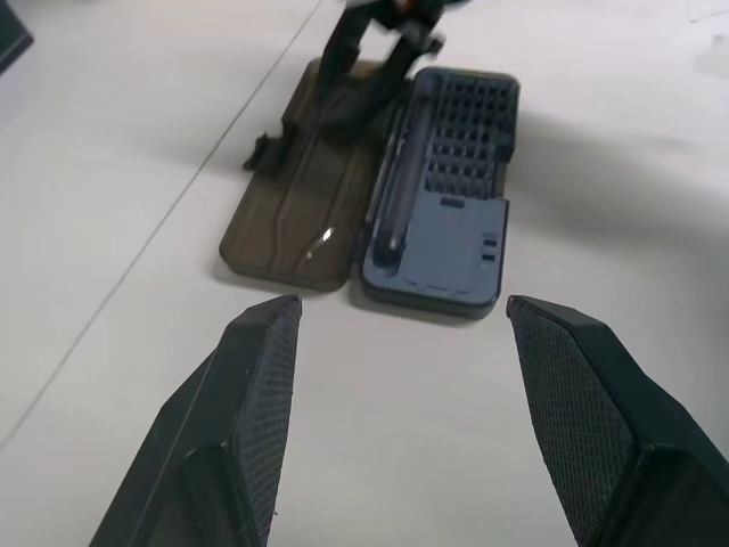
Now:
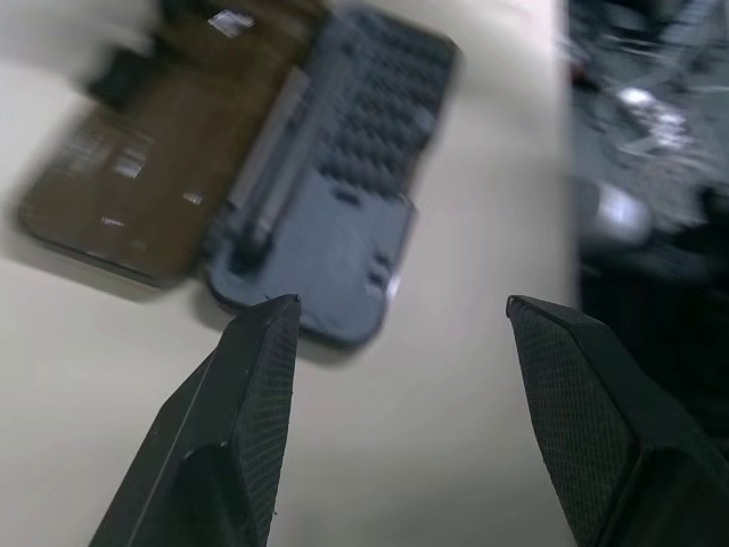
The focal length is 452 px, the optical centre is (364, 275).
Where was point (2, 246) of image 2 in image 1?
hidden
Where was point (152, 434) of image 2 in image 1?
on the gripper
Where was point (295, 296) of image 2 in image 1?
on the gripper
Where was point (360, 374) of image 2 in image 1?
hidden
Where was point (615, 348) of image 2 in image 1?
on the gripper
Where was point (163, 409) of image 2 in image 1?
on the gripper
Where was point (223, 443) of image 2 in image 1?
on the gripper
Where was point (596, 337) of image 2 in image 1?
on the gripper
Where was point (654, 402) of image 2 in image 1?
on the gripper
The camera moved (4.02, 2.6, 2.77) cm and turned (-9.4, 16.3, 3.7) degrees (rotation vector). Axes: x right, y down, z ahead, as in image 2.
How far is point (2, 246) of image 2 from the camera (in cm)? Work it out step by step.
Match in image 1: hidden, so can't triangulate
Depth ≈ 18.5 cm
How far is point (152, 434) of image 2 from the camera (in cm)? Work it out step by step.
Match in image 1: it moves with the camera, so can't triangulate
Depth ≈ 6.2 cm
